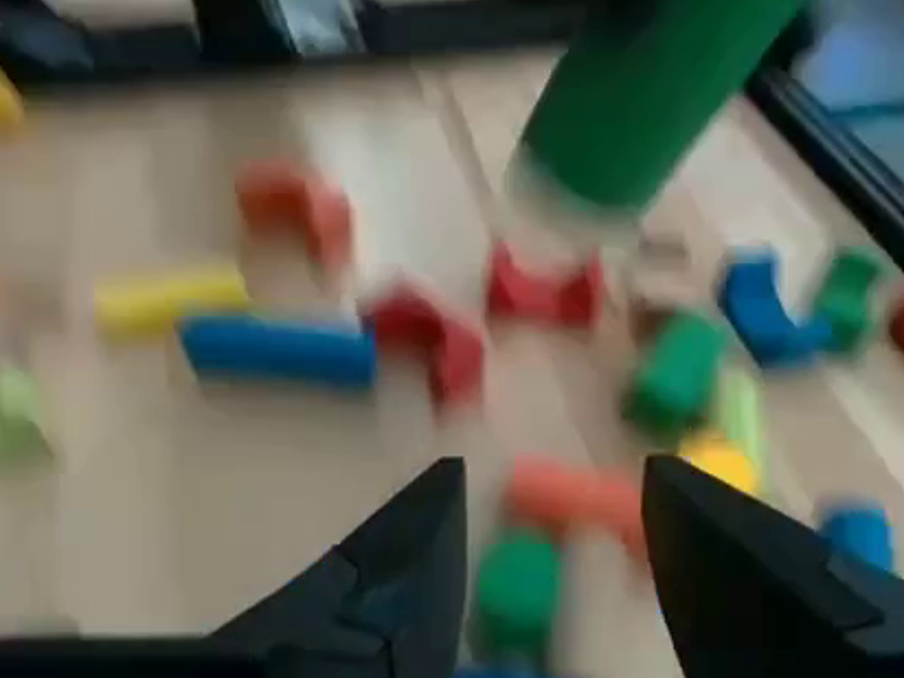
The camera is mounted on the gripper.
**Suppose a person claims the green cylinder seen at 663,55 is farther from the lens than the yellow bar seen at 141,303. Is that person wrong or right? Return JSON.**
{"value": "wrong"}

**If the yellow bar seen at 141,303 tows the green cylinder seen at 663,55 behind it, which way is the pair heading in the image, left or right? Return JSON.**
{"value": "left"}

**Which side edge of the image does the yellow bar seen at 141,303 manage to be nearer to than the green cylinder seen at 663,55, right or left? Return JSON.**
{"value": "left"}

